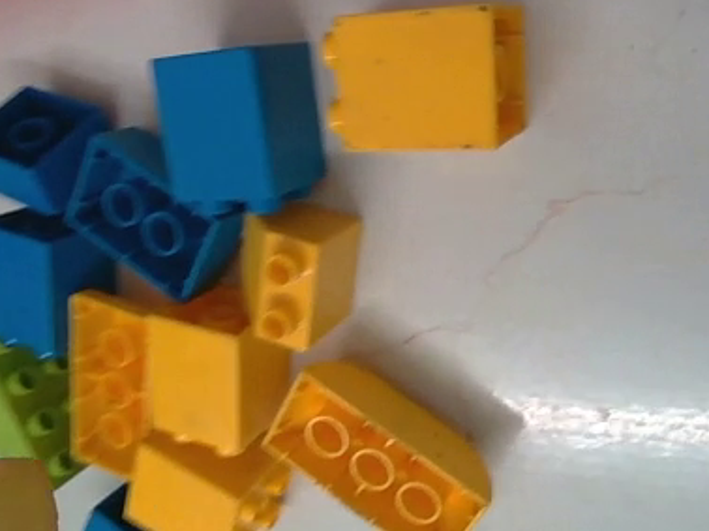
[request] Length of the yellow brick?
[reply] 4.8 cm
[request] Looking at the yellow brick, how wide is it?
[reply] 3.1 cm
